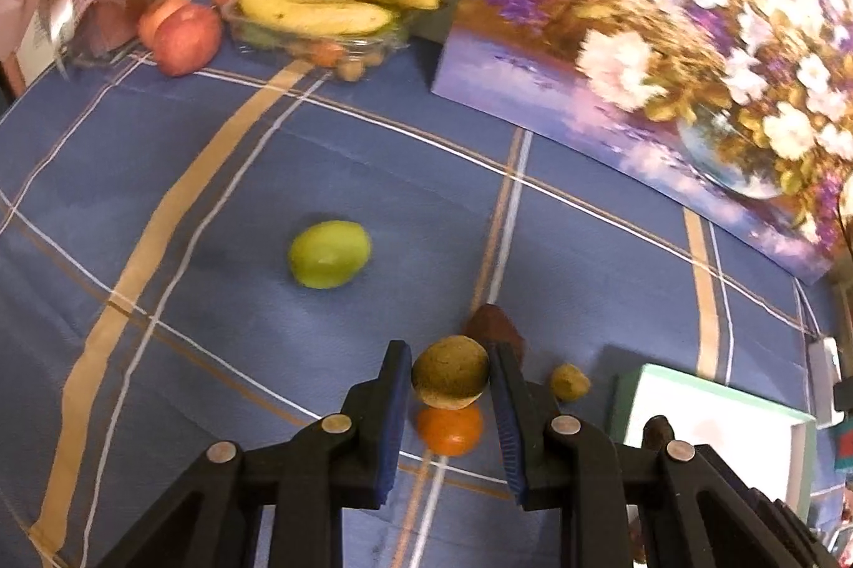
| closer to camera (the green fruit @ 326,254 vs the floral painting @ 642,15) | green fruit |
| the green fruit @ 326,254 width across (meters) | 0.05 |
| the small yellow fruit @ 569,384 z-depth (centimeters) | 22 |
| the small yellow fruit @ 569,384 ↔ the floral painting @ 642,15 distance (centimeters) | 29 |
